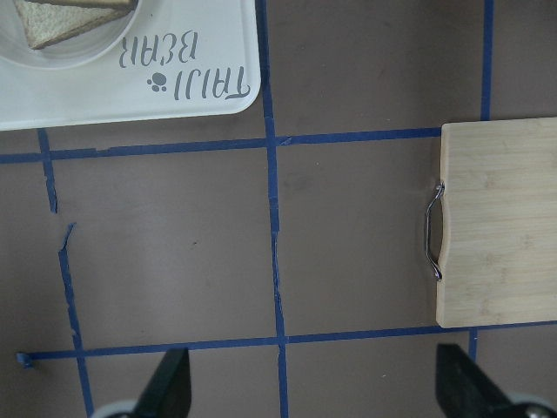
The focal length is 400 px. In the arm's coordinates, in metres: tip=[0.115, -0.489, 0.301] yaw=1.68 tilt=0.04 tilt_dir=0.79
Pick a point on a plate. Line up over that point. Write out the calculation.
Plate: at (76, 51)
Going straight down, the gripper lands at: (284, 221)
Offset right in the image ≈ -0.211 m
Offset up in the image ≈ 0.185 m
Image right, in the arm's axes = (cos(yaw), sin(yaw)) = (cos(1.68), sin(1.68)) = (-0.109, 0.994)
Image up, in the arm's axes = (-sin(yaw), cos(yaw)) = (-0.994, -0.109)
Move = offset right × image right + offset up × image up = -0.211 × (-0.109, 0.994) + 0.185 × (-0.994, -0.109) = (-0.161, -0.230) m
New position = tip + move = (0.115, -0.489) + (-0.161, -0.230) = (-0.046, -0.719) m
Length of the move = √((-0.161)² + (-0.230)²) = 0.281 m
Lined up before the move (within 0.02 m)? 0.281 ≥ 0.02, so no
